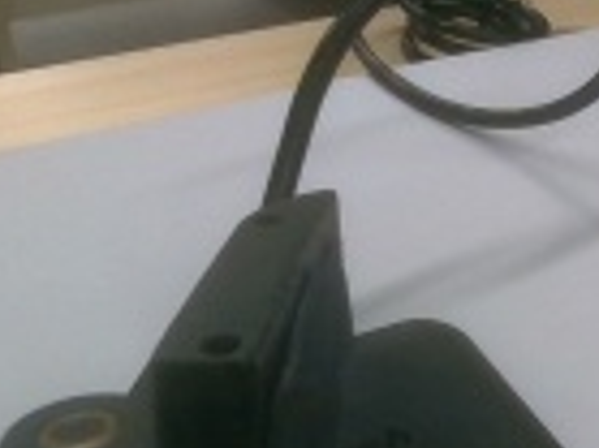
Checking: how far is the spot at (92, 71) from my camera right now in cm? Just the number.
43.3
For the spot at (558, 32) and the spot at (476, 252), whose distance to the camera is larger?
spot at (558, 32)
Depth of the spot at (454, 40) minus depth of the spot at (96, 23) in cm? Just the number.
-111.4
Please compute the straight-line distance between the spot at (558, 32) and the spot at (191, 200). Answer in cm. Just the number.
24.2
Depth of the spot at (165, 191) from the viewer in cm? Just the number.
31.7
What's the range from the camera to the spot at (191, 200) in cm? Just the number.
31.4
